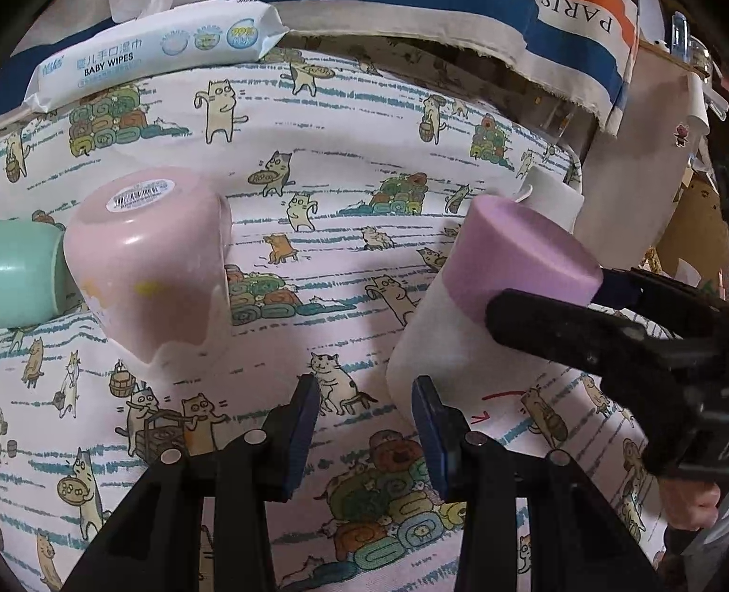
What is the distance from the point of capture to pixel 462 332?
0.343 ft

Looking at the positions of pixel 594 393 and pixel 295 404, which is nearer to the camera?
pixel 295 404

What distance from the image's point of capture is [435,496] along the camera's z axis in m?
0.11

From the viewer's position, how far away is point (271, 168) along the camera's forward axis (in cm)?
21.9

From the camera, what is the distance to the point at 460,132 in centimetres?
27.1

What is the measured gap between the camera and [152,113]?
0.14 meters

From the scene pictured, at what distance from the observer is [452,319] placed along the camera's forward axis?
0.351 ft

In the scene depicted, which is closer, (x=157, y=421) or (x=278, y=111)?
(x=157, y=421)

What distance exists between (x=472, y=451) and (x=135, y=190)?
166 millimetres

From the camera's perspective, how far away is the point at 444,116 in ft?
0.83

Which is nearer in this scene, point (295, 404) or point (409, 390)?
point (295, 404)

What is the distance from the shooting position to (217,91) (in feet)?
0.50

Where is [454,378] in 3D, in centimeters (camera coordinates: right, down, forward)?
(3.7, 3.4, 11.4)

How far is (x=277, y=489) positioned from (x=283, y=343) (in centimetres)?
11.0

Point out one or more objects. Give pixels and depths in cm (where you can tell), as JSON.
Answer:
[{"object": "white cup", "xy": [552, 196], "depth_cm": 24.9}, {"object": "pink mug", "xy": [148, 262], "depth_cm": 8.8}, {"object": "purple cup", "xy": [517, 257], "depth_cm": 8.2}, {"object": "green cup", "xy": [23, 271]}]

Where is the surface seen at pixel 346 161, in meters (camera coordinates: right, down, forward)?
(-0.017, -0.123, 0.246)

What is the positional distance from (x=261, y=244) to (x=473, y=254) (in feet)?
0.61

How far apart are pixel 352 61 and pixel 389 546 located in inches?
16.76
